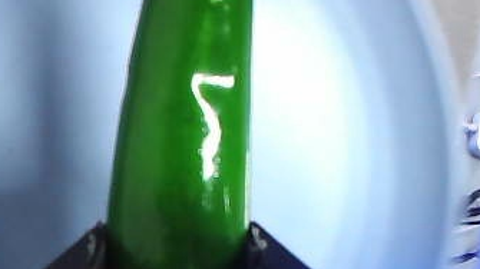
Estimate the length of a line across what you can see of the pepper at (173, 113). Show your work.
Physical size ~ 2.4 cm
Endpoints: (121, 111), (249, 117)
Apparent size = sqrt((249 - 121)**2 + (117 - 111)**2) = 128 px
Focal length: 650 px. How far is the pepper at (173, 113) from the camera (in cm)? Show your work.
Distance from the camera = focal length * physical size / apparent size = 650 * 2.4 / 128 = 12.2 cm
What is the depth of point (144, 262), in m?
0.117
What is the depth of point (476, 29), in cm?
35.5
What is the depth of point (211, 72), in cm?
11.9
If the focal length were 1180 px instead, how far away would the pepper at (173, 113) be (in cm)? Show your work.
Distance from the camera = focal length * physical size / apparent size = 1180 * 2.4 / 128 = 22.1 cm
